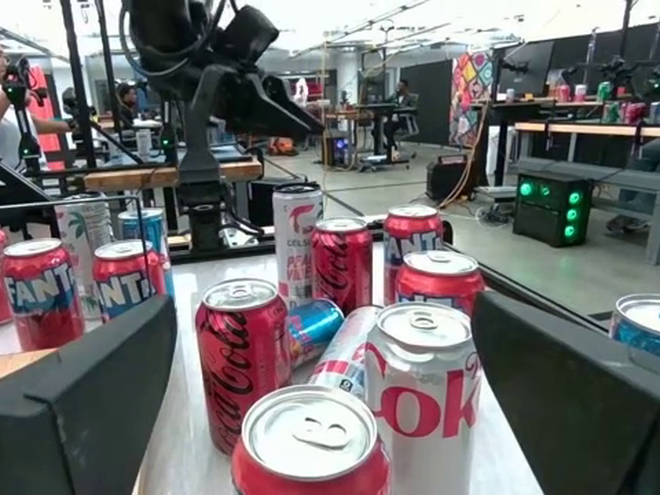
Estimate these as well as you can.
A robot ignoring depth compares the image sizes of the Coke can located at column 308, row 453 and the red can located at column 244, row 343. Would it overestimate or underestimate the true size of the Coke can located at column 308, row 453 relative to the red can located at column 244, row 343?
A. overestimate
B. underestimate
A
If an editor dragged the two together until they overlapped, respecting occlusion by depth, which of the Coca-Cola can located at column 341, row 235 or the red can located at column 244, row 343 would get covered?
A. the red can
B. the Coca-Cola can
B
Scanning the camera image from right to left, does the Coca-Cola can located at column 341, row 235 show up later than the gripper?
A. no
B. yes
A
